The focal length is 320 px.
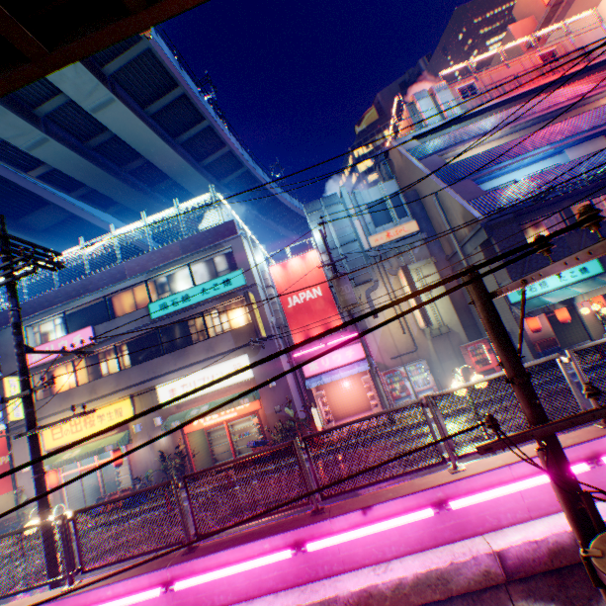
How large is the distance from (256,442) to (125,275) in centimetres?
1217

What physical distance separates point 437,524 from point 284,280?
49.1ft

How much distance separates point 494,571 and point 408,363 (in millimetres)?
12800

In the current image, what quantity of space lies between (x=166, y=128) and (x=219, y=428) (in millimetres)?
22919

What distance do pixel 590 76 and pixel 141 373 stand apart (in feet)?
110

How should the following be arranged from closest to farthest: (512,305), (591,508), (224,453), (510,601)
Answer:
1. (591,508)
2. (510,601)
3. (512,305)
4. (224,453)

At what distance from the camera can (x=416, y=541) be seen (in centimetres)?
499

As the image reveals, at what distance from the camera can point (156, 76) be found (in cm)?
2128

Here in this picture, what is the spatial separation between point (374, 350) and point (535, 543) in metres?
13.3

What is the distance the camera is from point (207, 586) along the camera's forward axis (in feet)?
17.5

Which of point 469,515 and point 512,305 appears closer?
point 469,515

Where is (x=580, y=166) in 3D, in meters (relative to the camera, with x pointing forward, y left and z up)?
(15.49, -13.52, 6.63)

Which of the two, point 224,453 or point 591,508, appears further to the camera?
point 224,453

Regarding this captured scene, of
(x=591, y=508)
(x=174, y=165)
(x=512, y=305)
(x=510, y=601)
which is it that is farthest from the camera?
(x=174, y=165)

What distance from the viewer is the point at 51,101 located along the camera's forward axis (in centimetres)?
2001

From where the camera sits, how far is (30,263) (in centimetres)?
805

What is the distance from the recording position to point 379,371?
17.3m

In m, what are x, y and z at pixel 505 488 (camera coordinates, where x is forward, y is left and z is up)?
(4.76, -3.07, -2.82)

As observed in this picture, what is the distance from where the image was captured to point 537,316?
51.2 feet

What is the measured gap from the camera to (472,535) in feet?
16.1

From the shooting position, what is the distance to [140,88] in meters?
21.6

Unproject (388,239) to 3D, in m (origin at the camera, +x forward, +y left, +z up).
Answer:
(18.17, -4.87, 3.62)

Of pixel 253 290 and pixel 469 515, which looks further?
pixel 253 290
